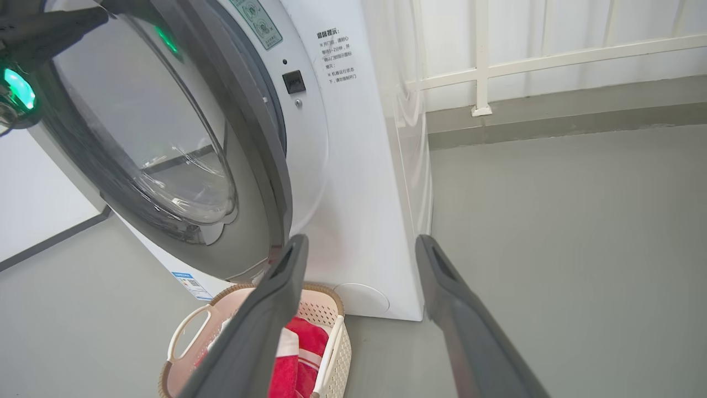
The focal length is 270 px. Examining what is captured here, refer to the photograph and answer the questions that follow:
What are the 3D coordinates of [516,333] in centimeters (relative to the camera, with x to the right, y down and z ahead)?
(29.2, 20.3, 47.1)

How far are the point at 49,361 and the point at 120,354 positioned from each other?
0.279 metres

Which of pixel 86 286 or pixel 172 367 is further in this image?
pixel 86 286

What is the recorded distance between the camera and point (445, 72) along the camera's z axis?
109.4 centimetres

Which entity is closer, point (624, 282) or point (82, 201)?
point (624, 282)

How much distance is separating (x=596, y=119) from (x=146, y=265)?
5.484 ft

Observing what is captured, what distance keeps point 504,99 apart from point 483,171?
19.56 inches

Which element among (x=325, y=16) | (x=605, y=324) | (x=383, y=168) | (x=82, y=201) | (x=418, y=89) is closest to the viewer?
(x=325, y=16)

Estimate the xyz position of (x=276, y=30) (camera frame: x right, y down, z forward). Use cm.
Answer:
(-7.7, -19.4, 27.9)

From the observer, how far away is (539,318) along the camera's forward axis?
48.1 cm

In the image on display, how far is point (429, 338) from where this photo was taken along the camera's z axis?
0.506m

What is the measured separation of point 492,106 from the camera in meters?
1.132

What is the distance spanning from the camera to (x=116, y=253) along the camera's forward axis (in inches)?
45.30

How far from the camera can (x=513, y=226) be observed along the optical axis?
26.55 inches

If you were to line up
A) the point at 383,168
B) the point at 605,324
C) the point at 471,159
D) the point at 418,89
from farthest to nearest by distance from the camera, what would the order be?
the point at 471,159 > the point at 418,89 > the point at 605,324 > the point at 383,168

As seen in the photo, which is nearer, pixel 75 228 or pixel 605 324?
pixel 605 324

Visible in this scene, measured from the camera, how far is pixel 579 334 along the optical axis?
0.441 metres

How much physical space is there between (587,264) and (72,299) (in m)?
1.583

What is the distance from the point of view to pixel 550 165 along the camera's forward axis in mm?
839

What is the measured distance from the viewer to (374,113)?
0.289 metres

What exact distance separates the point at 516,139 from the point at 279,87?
98.7cm

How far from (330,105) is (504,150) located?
0.899 m

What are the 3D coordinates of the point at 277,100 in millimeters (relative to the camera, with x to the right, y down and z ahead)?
(-88, -140, 326)
